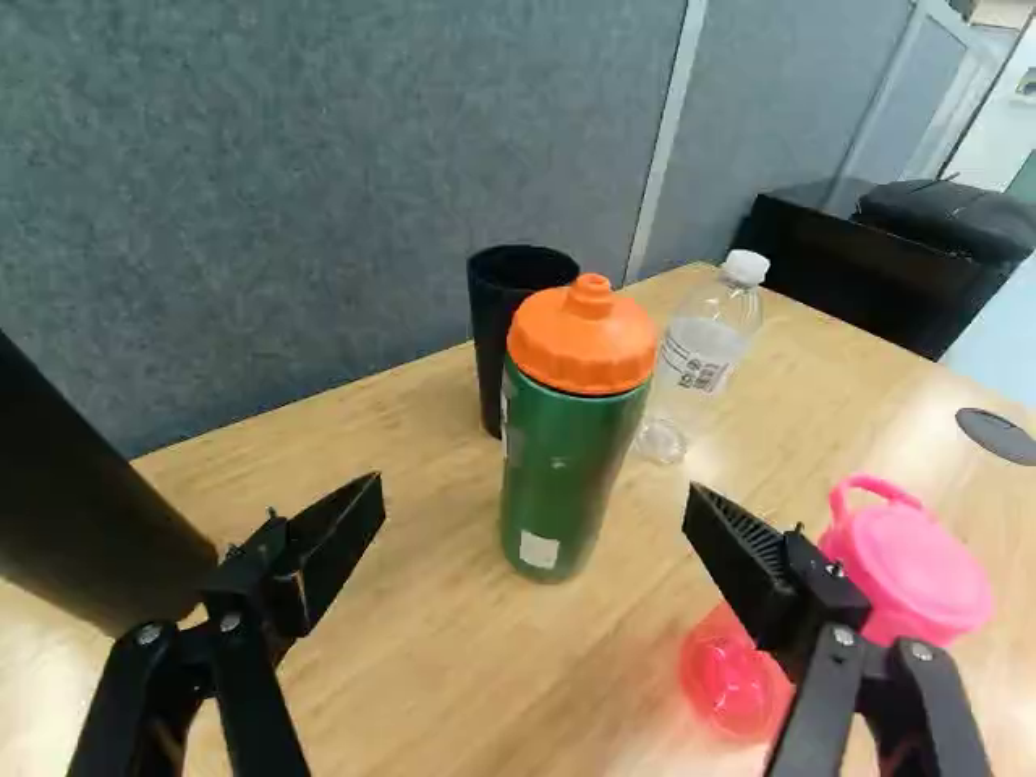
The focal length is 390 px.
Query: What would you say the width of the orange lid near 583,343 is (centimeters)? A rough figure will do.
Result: ~7 centimeters.
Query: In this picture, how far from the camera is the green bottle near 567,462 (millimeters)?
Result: ~187 millimeters.
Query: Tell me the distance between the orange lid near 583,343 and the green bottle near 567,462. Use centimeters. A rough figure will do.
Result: ~6 centimeters.
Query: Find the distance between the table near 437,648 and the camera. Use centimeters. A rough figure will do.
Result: ~25 centimeters.
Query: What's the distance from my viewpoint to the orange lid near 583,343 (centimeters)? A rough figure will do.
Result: ~16 centimeters.
